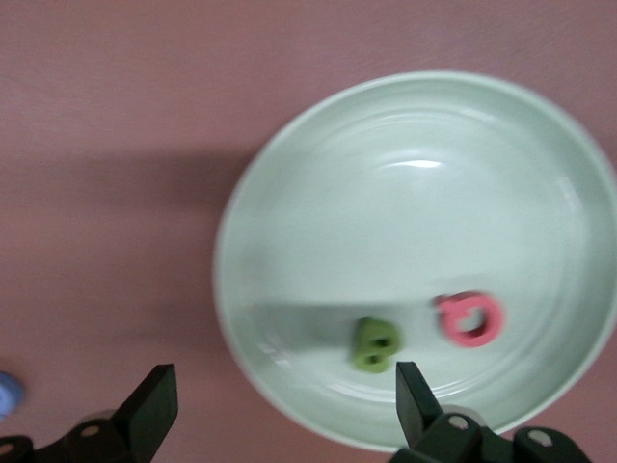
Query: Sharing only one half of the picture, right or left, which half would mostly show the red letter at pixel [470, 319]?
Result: right
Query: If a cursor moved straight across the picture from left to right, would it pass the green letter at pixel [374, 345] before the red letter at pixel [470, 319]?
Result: yes
